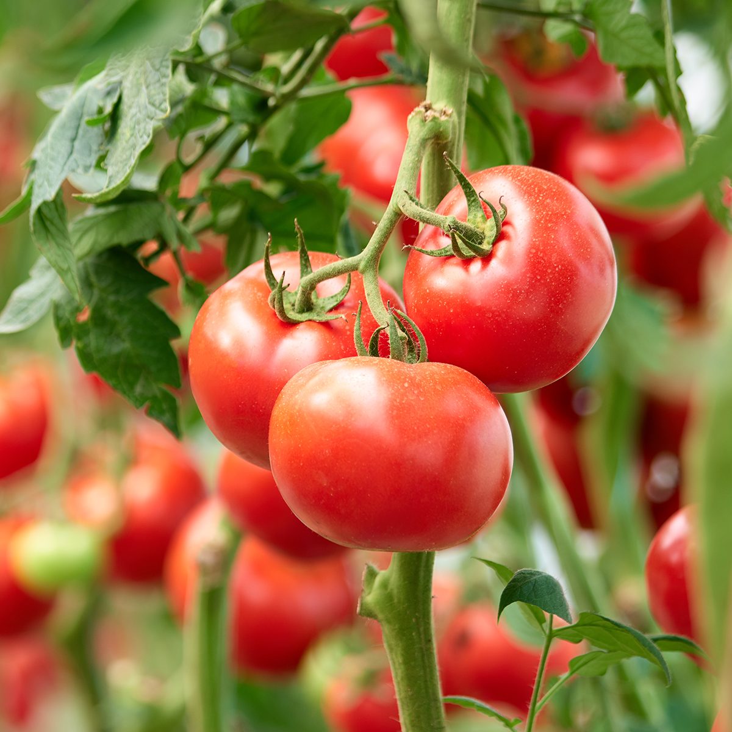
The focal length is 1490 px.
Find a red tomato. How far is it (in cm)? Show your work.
Pixel: (390, 454)
Endpoints: (269, 434), (509, 471)
Size in pixels = √((509 − 269)² + (471 − 434)²) = 243 px
True size ≈ 6.9 cm
Distance = focal length × true size ÷ size in pixels = 1490 × 6.9 ÷ 243 = 42.3 cm
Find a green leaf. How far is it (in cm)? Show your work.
Pixel: (124, 333)
Endpoints: (89, 258), (175, 434)
Size in pixels = √((175 − 89)² + (434 − 258)²) = 196 px
True size ≈ 7.3 cm
Distance = focal length × true size ÷ size in pixels = 1490 × 7.3 ÷ 196 = 55.5 cm
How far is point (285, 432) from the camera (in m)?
0.428
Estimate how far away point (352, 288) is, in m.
0.471
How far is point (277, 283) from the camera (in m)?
0.464
